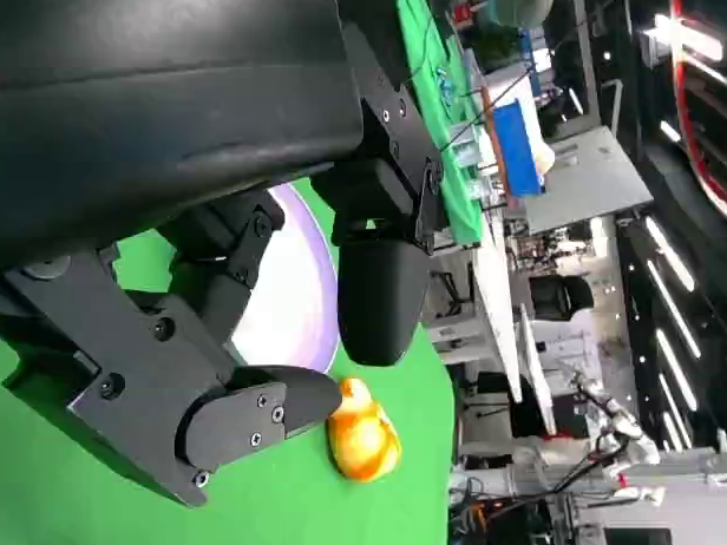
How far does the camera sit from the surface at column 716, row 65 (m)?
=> 3.86
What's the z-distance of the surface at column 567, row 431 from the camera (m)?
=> 2.93
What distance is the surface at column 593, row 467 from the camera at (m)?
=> 2.57
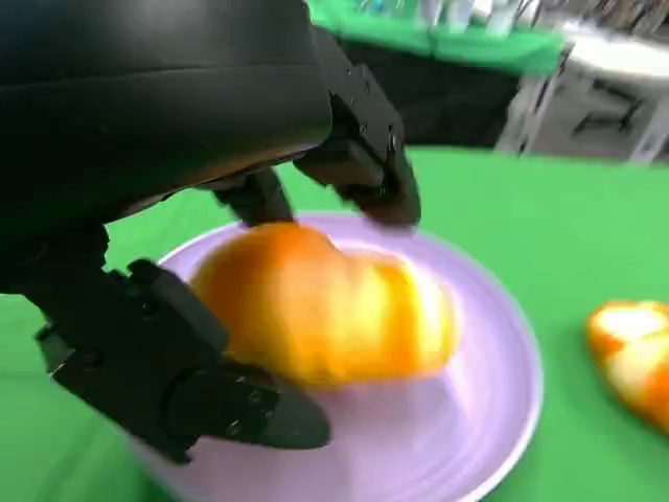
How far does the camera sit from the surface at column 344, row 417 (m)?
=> 0.18
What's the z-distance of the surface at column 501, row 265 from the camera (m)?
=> 0.29
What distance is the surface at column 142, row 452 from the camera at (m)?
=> 0.15
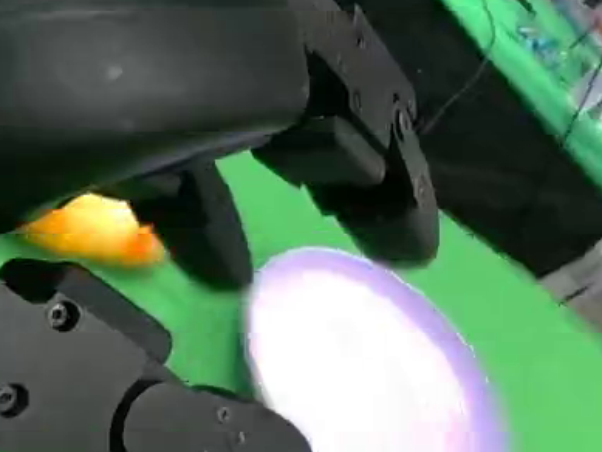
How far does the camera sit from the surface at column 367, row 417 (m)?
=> 0.35
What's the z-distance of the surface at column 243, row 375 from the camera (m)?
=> 0.32
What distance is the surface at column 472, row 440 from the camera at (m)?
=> 0.39
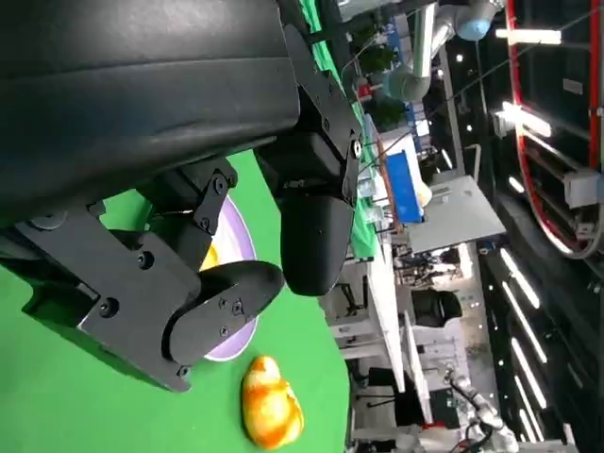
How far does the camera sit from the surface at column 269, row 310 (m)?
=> 0.53
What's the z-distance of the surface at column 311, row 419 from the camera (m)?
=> 0.58
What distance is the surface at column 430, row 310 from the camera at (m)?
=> 3.29
